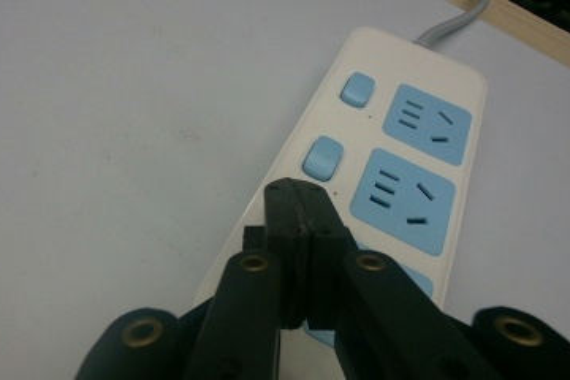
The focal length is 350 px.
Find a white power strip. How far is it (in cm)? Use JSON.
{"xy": [380, 144], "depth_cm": 13.5}
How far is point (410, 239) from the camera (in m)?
0.116
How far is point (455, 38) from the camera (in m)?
0.226
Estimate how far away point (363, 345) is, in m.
0.064
